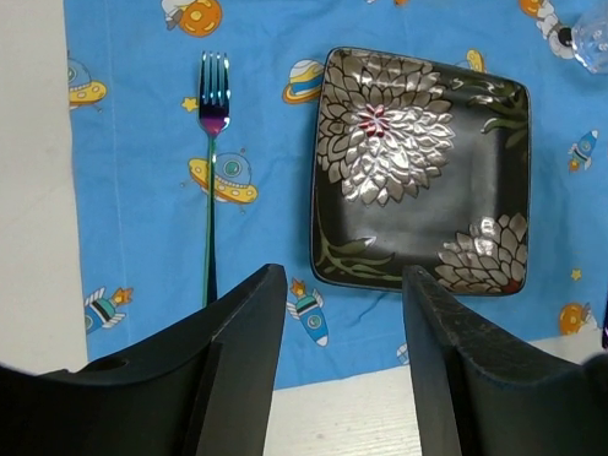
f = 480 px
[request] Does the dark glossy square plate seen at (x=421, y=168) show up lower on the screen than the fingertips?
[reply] no
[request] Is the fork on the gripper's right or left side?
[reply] left
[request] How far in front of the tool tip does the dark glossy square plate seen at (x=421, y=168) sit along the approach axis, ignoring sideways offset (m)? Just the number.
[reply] 0.214
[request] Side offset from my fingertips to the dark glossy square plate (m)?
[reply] right: 0.059
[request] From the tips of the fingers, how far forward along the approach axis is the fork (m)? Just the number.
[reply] 0.240
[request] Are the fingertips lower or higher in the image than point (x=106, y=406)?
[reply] higher
